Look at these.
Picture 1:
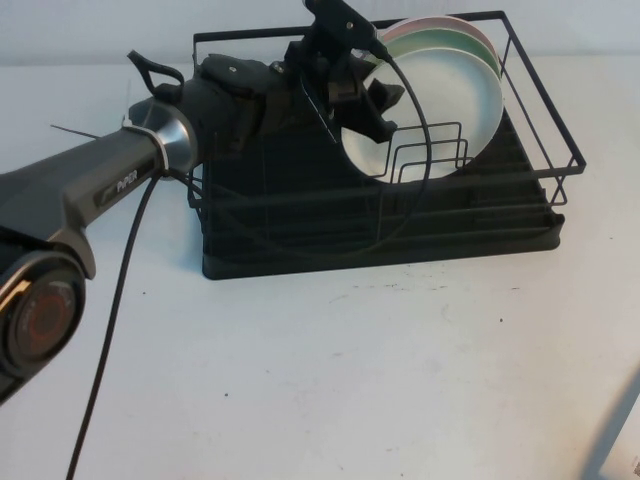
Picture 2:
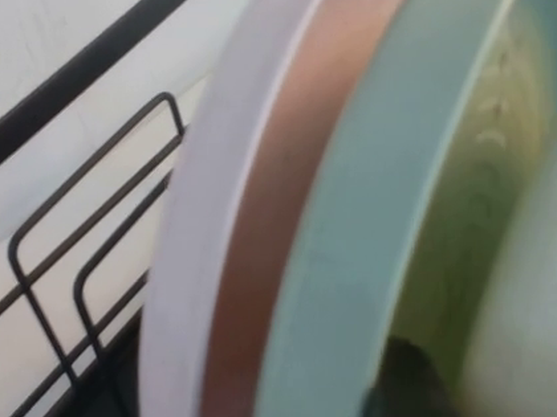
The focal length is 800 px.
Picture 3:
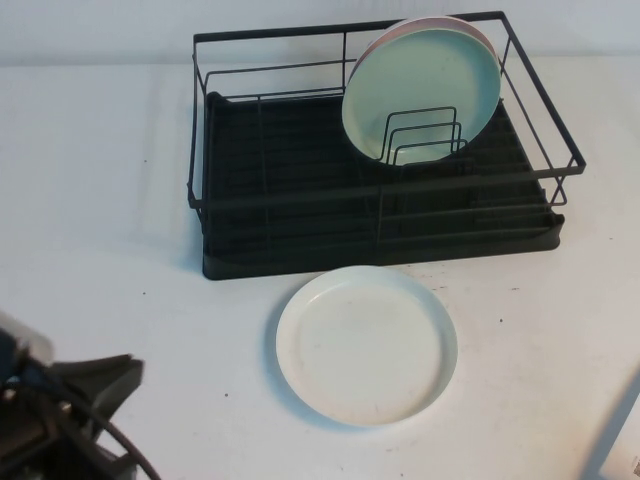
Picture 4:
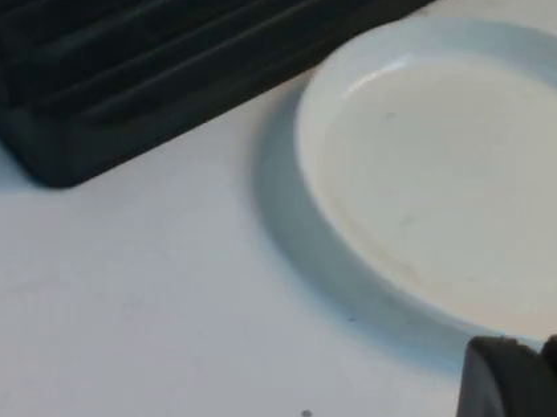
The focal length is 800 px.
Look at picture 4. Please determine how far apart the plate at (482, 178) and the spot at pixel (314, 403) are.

14.4 centimetres

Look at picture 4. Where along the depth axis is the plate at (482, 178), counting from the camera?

39.4 centimetres

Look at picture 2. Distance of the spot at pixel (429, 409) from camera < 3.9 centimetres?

no

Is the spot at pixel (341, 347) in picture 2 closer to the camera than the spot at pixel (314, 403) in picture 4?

yes

